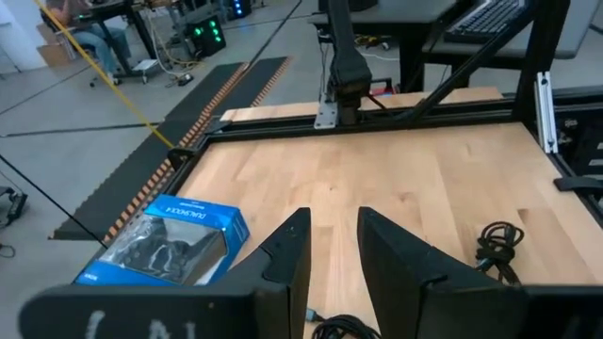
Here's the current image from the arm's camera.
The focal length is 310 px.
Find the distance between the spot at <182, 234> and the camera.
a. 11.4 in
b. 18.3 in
b
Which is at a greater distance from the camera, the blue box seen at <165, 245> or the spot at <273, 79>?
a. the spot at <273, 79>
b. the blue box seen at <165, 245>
a
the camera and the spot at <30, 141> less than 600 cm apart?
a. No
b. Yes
b
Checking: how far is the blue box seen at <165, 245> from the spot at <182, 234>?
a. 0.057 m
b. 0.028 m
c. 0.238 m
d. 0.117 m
b
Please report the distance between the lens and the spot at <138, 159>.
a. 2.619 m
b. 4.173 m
a
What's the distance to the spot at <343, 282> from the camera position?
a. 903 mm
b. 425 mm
b
